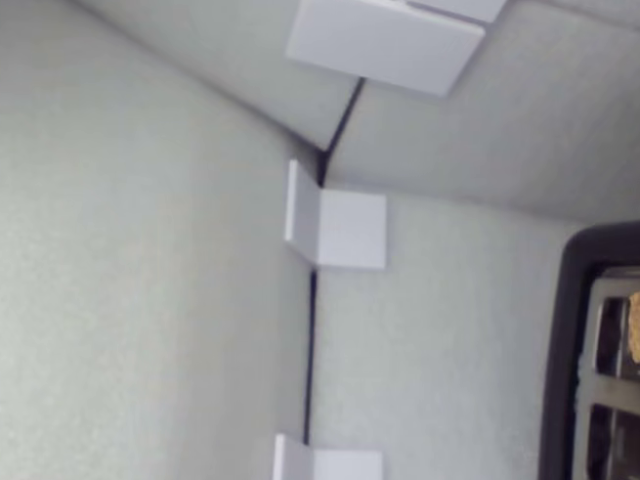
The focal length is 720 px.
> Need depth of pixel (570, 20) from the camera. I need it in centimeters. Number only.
46.0
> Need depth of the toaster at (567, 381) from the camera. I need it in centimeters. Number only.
49.2
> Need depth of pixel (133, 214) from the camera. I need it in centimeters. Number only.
45.3
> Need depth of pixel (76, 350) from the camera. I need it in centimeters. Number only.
39.5
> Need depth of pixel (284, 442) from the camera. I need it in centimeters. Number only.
49.9
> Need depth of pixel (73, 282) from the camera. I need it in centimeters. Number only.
40.9
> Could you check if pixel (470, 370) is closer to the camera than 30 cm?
No.
